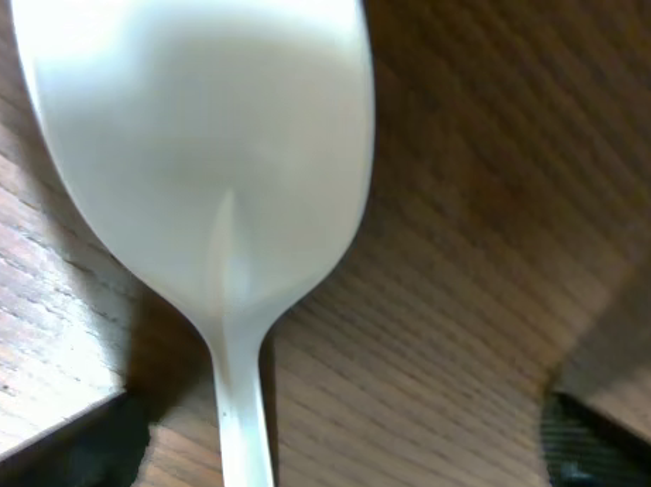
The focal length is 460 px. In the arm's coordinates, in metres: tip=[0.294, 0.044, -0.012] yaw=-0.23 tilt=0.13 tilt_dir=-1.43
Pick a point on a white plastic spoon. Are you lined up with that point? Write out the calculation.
White plastic spoon: pixel (201, 98)
Spot straight below the gripper: (333, 408)
Error right in the picture ≈ -0.016 m
Error up in the picture ≈ 0.067 m
Picture right, in the arm's axes = (cos(yaw), sin(yaw)) = (cos(-0.23), sin(-0.23)) = (0.974, -0.228)
Picture up, in the arm's axes = (-sin(yaw), cos(yaw)) = (0.228, 0.974)
Move = error right · picture right + error up · picture up = -0.016 · (0.974, -0.228) + 0.067 · (0.228, 0.974) = (0.000, 0.069) m
Goal = tip + move = (0.294, 0.044) + (0.000, 0.069) = (0.294, 0.113) m
Length of the move = √(0.000² + 0.069²) = 0.069 m
Lined up (within 0.02 m)? 0.069 ≥ 0.02, so no
